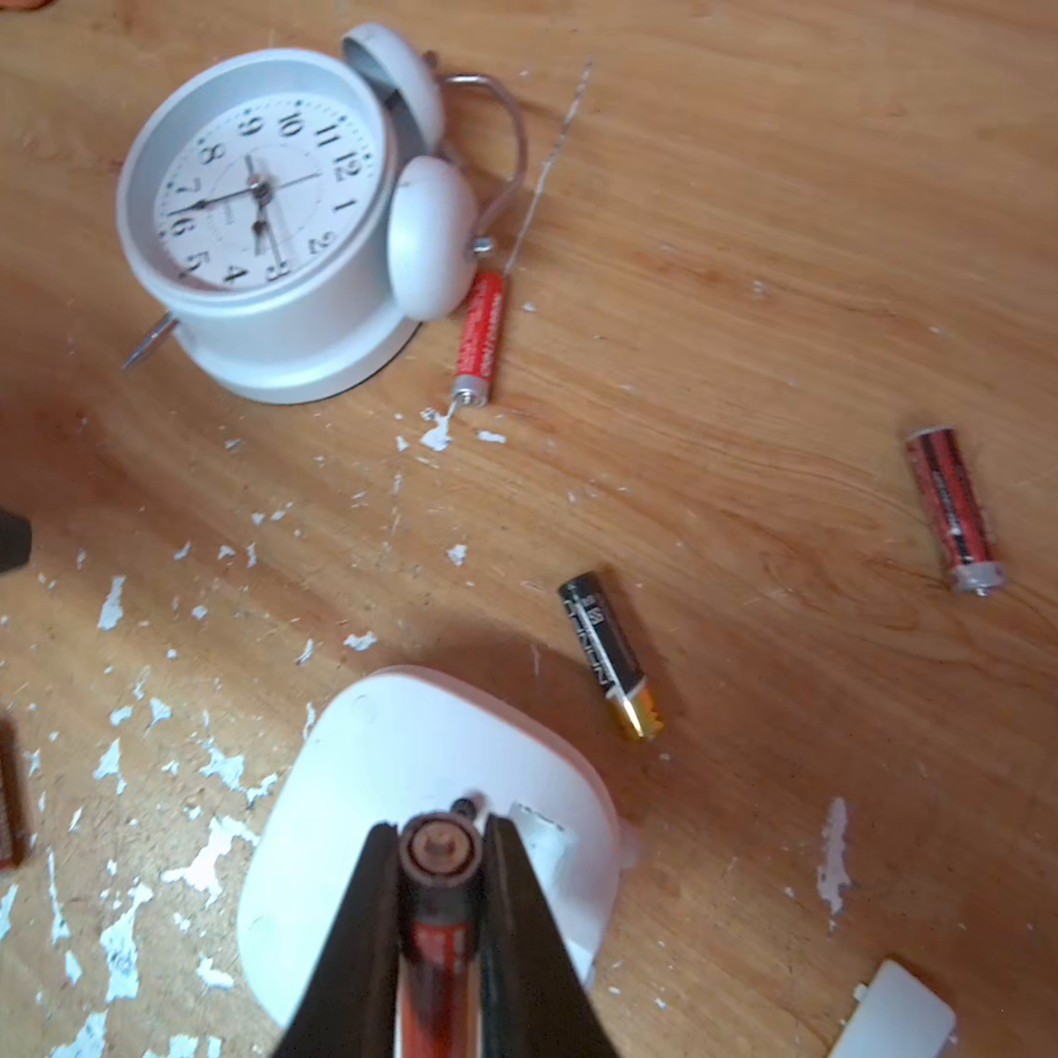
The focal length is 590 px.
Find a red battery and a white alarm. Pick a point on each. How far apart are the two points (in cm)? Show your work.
Red battery: at (935, 457), depth ≈ 18.2 cm
White alarm: at (300, 218), depth ≈ 20.9 cm
Difference across the image ≈ 21.7 cm
Depth difference = 20.9 - 18.2 = 2.7 cm
Total distance = √(difference across the image² + depth difference²) = √(21.7² + 2.7²) = 21.9 cm
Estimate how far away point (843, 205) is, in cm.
22.1
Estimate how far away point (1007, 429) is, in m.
0.191
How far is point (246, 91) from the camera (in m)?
0.226
